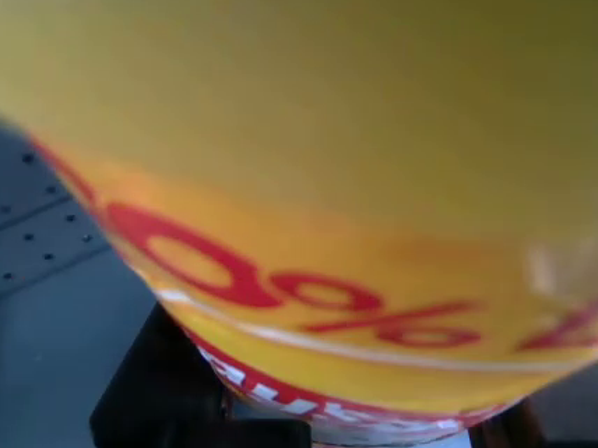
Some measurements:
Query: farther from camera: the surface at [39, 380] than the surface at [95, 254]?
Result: no
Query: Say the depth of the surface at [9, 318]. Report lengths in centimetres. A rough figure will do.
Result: 27
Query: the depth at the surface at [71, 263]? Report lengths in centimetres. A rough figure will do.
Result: 29
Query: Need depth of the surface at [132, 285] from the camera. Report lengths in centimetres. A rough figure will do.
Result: 28
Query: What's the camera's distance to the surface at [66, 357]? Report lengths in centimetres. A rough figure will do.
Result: 26
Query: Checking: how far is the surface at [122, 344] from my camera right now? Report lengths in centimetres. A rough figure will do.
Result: 26
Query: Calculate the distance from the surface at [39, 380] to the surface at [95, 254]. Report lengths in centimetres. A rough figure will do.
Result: 8
